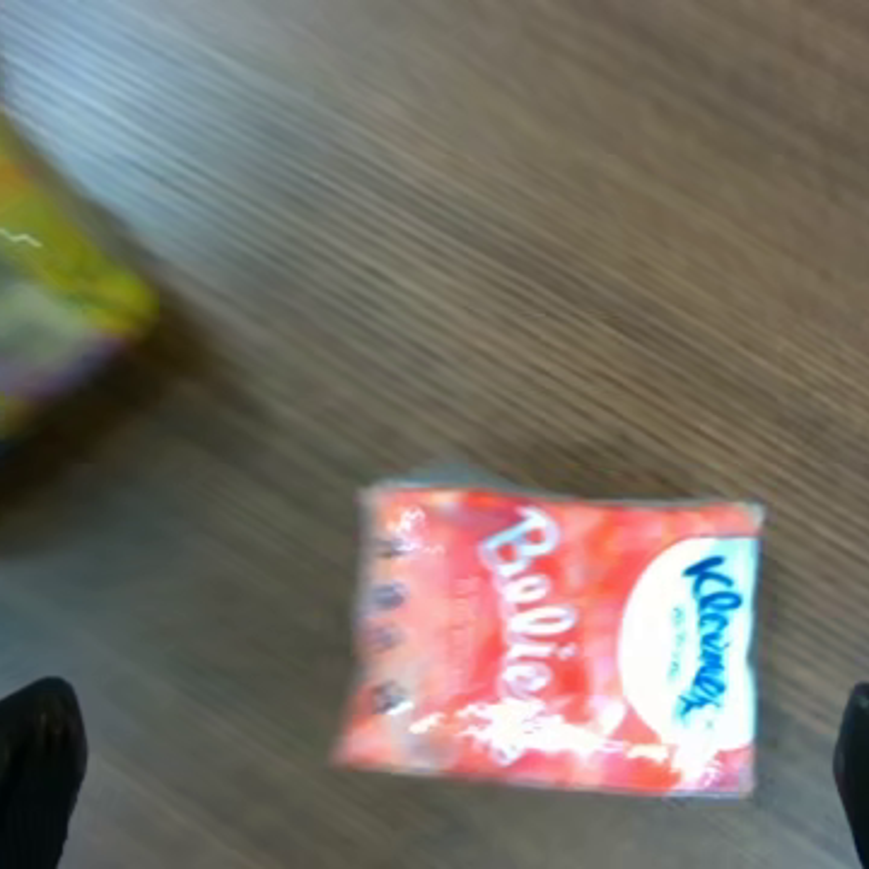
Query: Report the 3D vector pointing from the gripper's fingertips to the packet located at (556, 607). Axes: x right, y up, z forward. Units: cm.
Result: (1.6, 0.5, 3.8)
